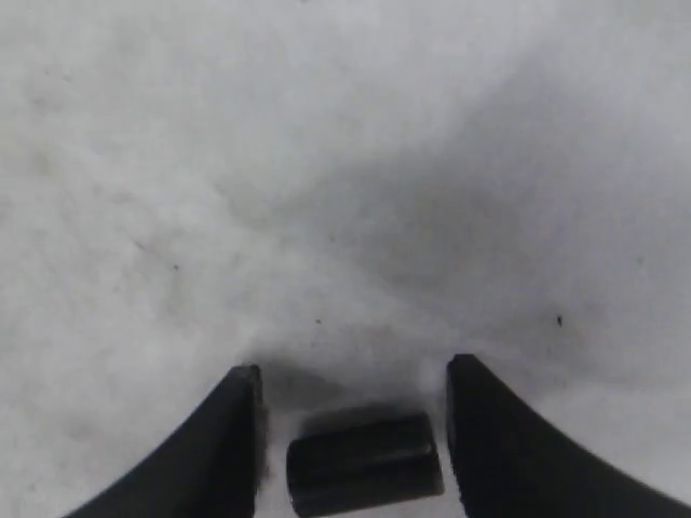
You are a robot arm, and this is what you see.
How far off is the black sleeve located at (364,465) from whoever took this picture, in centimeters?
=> Approximately 12.3 centimeters.
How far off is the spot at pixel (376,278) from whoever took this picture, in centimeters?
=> Approximately 10.8 centimeters.
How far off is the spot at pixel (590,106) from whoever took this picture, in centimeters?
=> Approximately 9.0 centimeters.
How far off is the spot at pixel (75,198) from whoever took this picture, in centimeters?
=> Approximately 9.6 centimeters.
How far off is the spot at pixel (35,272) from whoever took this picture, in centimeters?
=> Approximately 10.4 centimeters.
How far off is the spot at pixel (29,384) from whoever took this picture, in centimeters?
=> Approximately 11.8 centimeters.
